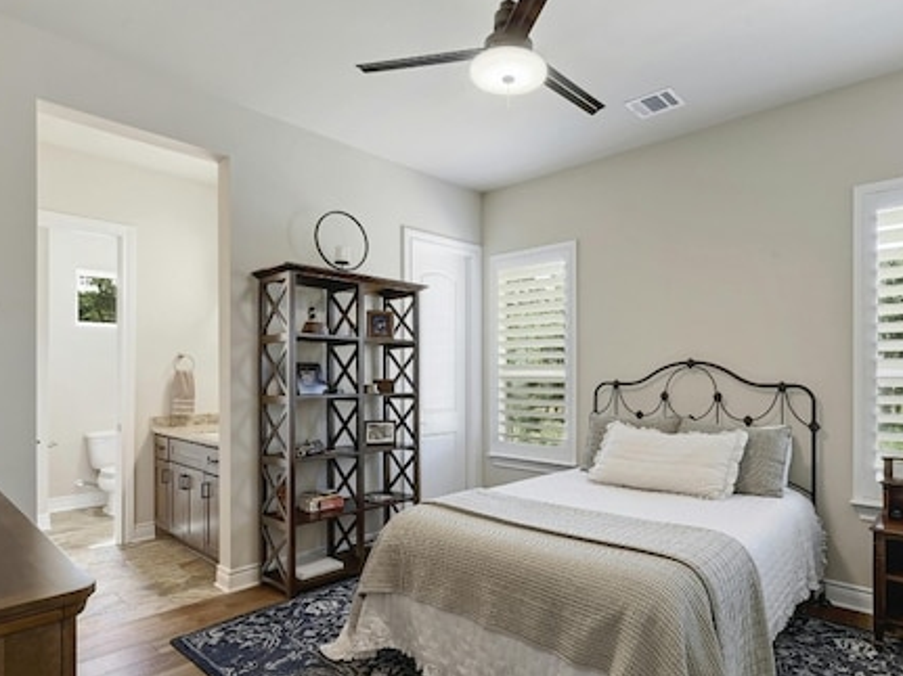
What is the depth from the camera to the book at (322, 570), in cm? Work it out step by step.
Edge pixels: (295, 576), (342, 562)
Actual size across the line of sight ~ 31.9 cm
Size in pixels = sqrt((342 - 295)**2 + (576 - 562)**2) = 49 px
Focal length ~ 580 px
Distance from the camera = focal length * actual size / size in pixels = 580 * 31.9 / 49 = 377.6 cm
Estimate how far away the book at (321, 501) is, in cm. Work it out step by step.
Edge pixels: (297, 503), (345, 502)
Actual size across the line of sight ~ 29.9 cm
Size in pixels = sqrt((345 - 297)**2 + (503 - 502)**2) = 48 px
Distance from the camera = focal length * actual size / size in pixels = 580 * 29.9 / 48 = 361.3 cm
